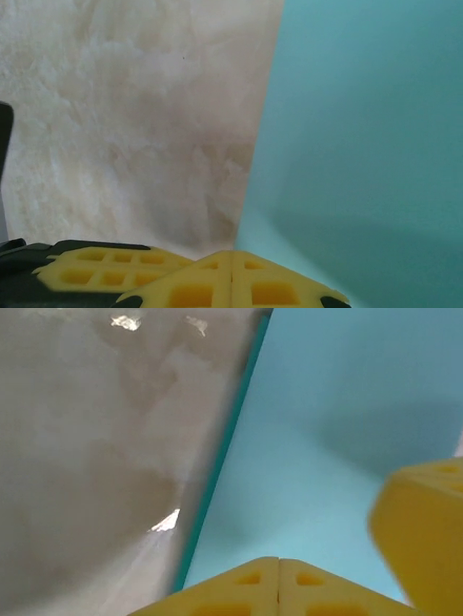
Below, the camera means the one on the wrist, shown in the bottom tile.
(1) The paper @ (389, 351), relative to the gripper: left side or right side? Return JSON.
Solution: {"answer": "right"}
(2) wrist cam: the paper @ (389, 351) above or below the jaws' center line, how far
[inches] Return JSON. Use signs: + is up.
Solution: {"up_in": 1.5}
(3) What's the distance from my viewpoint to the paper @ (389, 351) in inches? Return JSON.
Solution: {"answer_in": 4.7}
